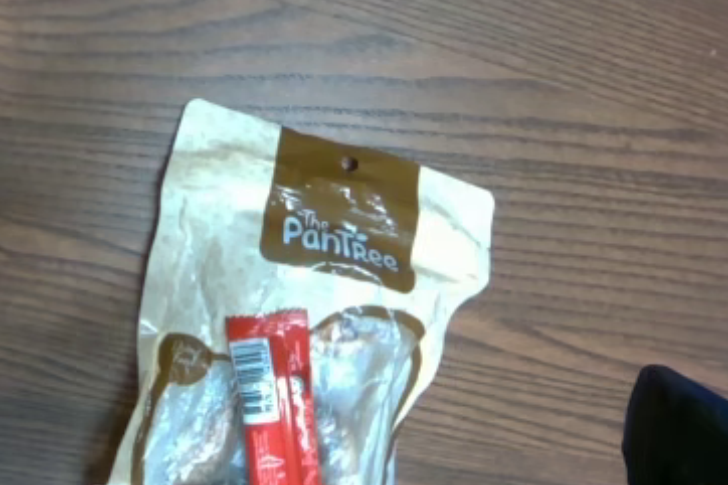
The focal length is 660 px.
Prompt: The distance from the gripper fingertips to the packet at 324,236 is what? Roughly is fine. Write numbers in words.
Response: nineteen centimetres

